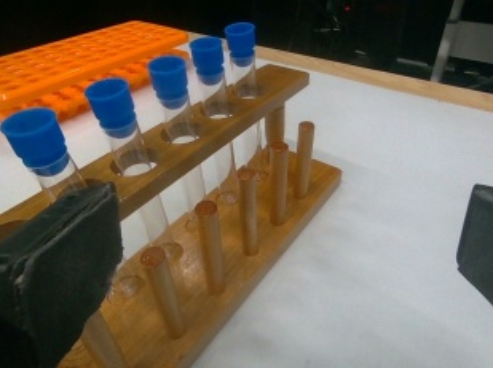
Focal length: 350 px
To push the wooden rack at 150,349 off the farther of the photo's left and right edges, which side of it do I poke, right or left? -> left
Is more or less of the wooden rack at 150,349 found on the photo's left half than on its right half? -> more
